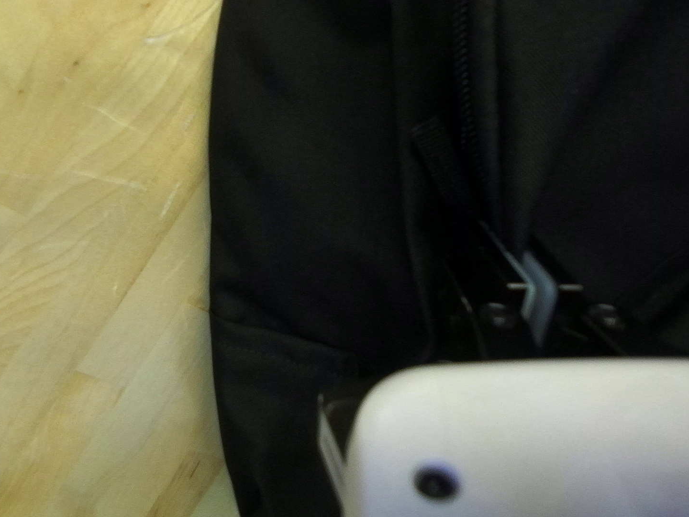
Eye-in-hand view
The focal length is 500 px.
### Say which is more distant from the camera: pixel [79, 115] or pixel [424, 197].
pixel [79, 115]

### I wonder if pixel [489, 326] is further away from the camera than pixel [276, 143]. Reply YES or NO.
NO

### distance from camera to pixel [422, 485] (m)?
0.071 meters

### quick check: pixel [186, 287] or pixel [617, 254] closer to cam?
pixel [617, 254]

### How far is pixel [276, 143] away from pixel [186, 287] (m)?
0.101 meters

